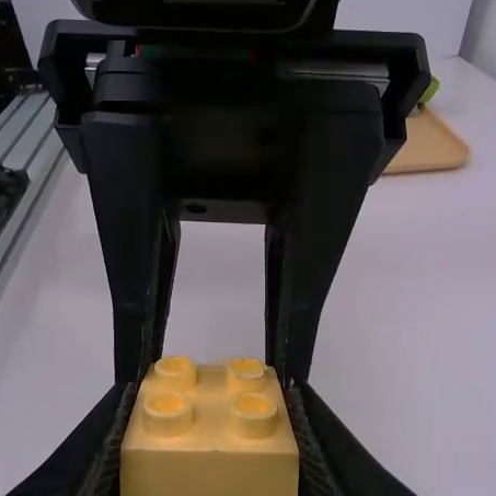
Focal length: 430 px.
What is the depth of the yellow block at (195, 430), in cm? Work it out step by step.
Actual size ≈ 3.0 cm
Edges: (126, 430), (291, 430)
Size in pixels = 291 − 126 = 165 px
Distance from the camera = focal length × actual size ÷ size in pixels = 430 × 3.0 ÷ 165 = 7.8 cm
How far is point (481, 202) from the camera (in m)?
0.439
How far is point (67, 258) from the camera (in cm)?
43.1
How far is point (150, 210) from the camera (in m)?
0.100
